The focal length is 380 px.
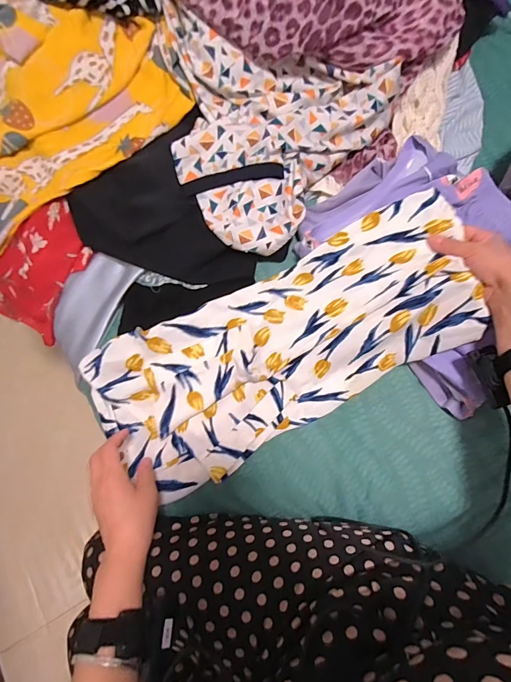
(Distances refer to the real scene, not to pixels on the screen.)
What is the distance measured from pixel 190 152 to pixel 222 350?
0.933 ft

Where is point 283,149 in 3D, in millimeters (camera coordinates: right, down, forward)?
(41, -277, 546)

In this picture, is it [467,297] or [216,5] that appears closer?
[467,297]

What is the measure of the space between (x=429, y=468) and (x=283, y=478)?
0.19m

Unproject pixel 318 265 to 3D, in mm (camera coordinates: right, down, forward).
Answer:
(89, -107, 532)

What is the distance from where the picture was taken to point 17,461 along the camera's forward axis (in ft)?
3.33

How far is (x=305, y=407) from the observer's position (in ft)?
1.66

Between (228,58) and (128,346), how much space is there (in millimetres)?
431

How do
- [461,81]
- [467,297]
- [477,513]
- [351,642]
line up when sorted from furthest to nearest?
1. [461,81]
2. [477,513]
3. [467,297]
4. [351,642]

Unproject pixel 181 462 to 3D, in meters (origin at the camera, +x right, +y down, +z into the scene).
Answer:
(-0.098, 0.163, 0.504)

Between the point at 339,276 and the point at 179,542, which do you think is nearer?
the point at 179,542

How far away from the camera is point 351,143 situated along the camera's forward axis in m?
0.58

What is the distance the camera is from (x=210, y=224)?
1.805ft

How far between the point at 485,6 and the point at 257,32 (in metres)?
0.43

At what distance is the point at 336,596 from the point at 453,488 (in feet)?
0.73

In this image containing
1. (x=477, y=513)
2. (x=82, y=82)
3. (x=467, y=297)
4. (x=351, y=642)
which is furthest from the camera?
(x=82, y=82)

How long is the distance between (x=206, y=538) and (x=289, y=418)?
0.18m

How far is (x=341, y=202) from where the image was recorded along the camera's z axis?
0.59 meters

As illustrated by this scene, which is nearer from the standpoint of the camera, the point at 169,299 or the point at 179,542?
the point at 179,542

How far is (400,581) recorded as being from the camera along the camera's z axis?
36.8 cm

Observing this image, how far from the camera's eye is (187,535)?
0.47m

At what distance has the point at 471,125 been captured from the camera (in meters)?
0.65

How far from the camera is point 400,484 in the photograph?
0.49 metres
